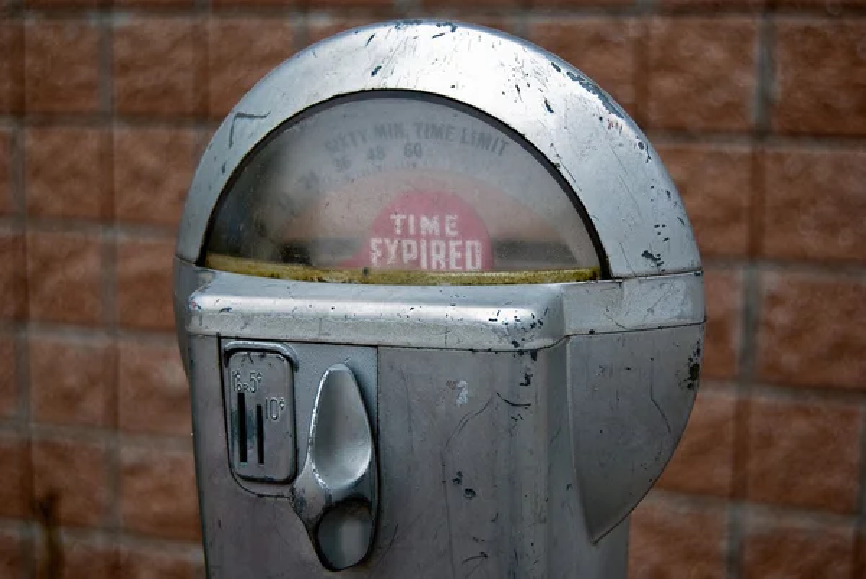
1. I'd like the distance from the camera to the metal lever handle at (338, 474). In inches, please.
From the lens, the metal lever handle at (338, 474) is about 21.5 inches away.
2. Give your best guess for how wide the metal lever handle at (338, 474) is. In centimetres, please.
From the image, the width of the metal lever handle at (338, 474) is estimated at 2.3 centimetres.
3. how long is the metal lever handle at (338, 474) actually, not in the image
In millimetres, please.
Measured along its longest side, the metal lever handle at (338, 474) is about 63 millimetres.
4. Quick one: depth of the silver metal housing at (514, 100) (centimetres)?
In this image, the depth of the silver metal housing at (514, 100) is roughly 57.0 centimetres.
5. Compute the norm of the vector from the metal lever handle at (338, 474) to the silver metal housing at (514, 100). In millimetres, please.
The metal lever handle at (338, 474) and the silver metal housing at (514, 100) sit about 132 millimetres from each other.
